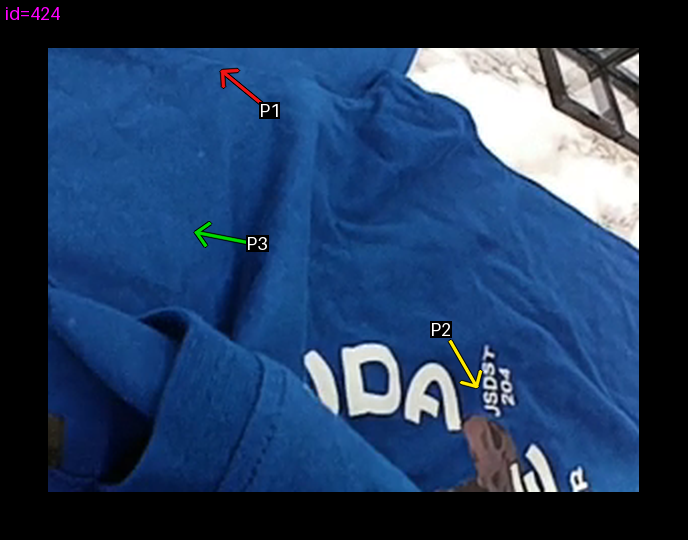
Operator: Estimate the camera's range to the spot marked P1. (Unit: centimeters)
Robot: 25.8
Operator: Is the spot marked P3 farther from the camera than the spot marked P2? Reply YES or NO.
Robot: NO
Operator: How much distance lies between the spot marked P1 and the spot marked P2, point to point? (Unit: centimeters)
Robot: 16.5
